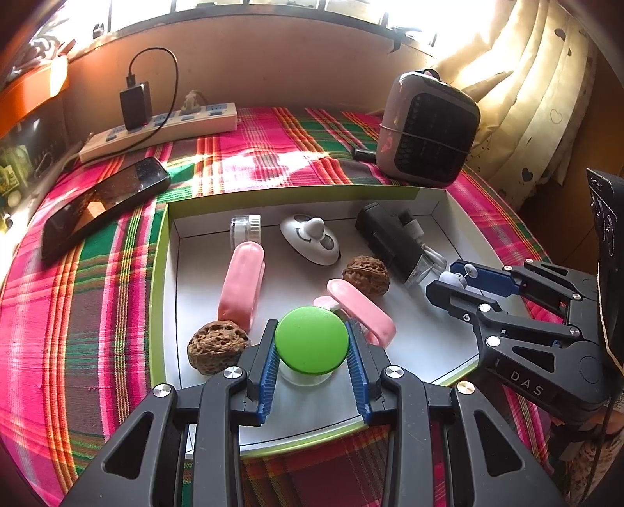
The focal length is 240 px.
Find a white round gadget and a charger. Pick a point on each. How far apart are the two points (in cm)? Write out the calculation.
White round gadget: at (310, 240), depth ≈ 14.8 cm
Charger: at (135, 107), depth ≈ 20.8 cm
Offset across the image ≈ 31.4 cm
Depth offset = 20.8 - 14.8 = 6.0 cm
Total distance = √(offset across the image² + depth offset²) = √(31.4² + 6.0²) = 32.0 cm
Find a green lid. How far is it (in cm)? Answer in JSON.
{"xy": [311, 338], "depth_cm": 10.0}
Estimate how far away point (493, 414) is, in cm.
4.7
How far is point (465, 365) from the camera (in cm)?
13.3
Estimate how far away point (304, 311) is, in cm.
10.8
